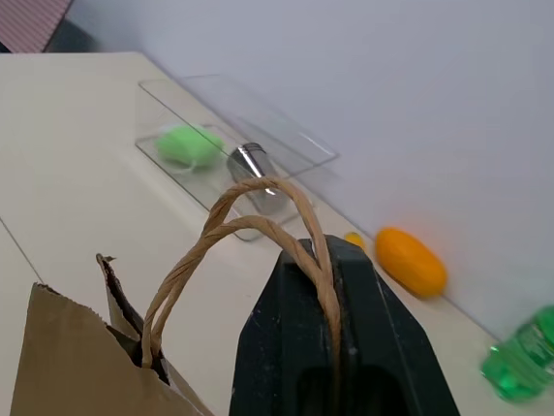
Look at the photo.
What's the depth to the surface at (144, 185)? Give it in meters. -> 0.50
What is the depth value of the surface at (373, 186)? Give it in meters. -> 0.56
Compute the norm of the vector from the surface at (313, 306) to the surface at (343, 209). Give it in meters. -> 0.55
is the surface at (313, 306) nearer to camera compared to the surface at (223, 111)
Return a boolean. -> true
